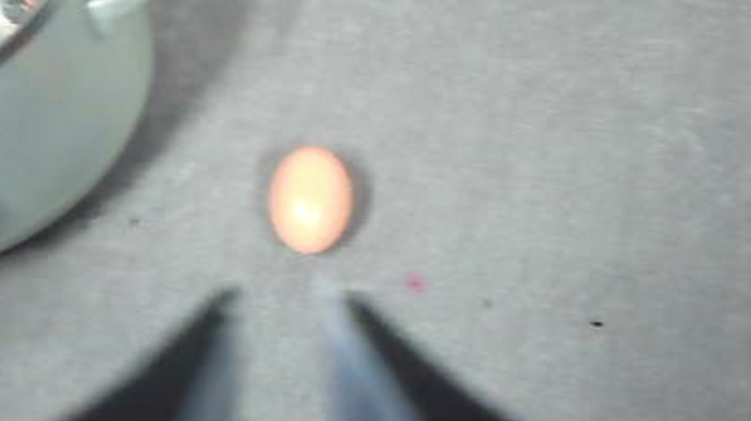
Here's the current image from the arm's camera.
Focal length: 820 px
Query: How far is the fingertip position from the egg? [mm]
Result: 283 millimeters
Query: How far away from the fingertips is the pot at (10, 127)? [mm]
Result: 278 millimeters
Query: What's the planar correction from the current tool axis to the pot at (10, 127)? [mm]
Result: 130 millimeters left; 57 millimeters down
